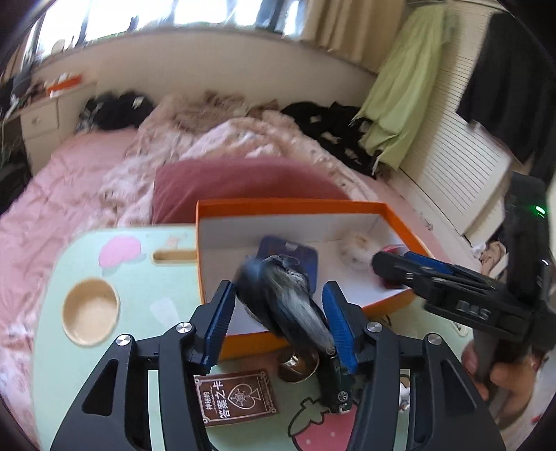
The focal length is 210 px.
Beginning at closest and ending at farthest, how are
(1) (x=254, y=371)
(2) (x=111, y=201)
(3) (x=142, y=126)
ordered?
1. (1) (x=254, y=371)
2. (2) (x=111, y=201)
3. (3) (x=142, y=126)

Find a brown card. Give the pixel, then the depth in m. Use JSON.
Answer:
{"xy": [236, 399], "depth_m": 0.115}

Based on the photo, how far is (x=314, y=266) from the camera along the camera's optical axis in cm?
22.2

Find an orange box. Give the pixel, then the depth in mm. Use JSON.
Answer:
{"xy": [305, 208], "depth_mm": 233}

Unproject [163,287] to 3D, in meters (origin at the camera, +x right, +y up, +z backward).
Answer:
(-0.113, -0.054, -0.189)

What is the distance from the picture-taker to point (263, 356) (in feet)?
0.531

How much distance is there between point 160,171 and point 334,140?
1.088 metres

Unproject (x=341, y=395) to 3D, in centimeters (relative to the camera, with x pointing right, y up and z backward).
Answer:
(4.9, -12.1, -12.0)

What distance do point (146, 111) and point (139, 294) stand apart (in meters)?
1.121

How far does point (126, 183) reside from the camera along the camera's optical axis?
1.449 ft

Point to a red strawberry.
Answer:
(319,430)

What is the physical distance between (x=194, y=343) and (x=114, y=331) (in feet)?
0.473

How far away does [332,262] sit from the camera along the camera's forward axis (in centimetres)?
25.4

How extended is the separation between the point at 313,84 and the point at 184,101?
800 millimetres

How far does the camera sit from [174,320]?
167 mm

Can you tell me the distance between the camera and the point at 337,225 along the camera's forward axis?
262 mm

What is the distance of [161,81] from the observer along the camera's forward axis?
0.885m

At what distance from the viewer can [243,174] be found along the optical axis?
303 mm

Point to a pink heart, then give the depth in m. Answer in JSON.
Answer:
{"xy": [120, 250], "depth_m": 0.204}

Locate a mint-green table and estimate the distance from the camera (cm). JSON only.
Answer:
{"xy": [166, 305], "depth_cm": 17.6}

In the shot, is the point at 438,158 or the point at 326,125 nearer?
the point at 438,158

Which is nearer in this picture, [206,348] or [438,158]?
[206,348]
